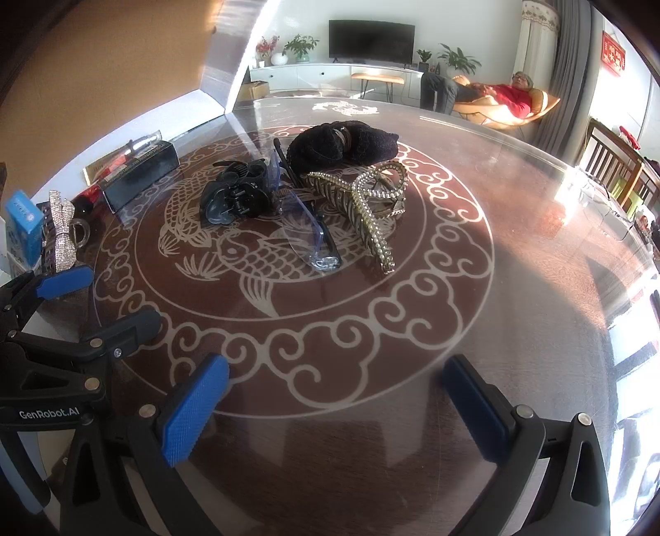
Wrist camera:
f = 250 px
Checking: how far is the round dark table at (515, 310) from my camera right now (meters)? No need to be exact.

0.13

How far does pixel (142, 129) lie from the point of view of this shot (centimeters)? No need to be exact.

27

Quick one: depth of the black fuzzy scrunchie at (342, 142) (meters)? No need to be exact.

0.19

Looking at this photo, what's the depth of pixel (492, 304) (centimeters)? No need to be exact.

13

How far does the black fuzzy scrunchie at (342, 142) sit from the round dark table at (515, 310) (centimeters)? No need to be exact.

18

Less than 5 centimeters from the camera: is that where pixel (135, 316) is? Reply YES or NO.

NO

